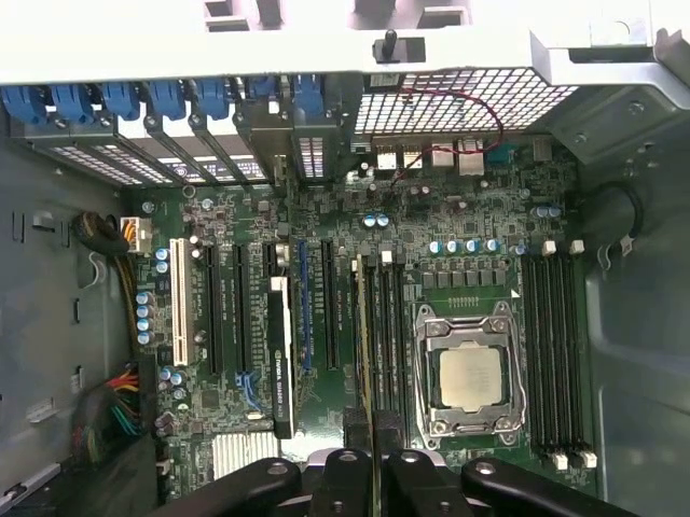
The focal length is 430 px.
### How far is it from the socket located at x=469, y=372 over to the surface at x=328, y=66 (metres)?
0.22 m

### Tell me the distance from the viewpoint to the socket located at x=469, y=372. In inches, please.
12 in

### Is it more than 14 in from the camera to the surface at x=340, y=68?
Nope

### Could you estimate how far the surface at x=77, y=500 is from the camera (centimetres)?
19 cm

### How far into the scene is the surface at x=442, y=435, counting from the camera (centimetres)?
30 cm

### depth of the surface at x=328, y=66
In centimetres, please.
15 cm

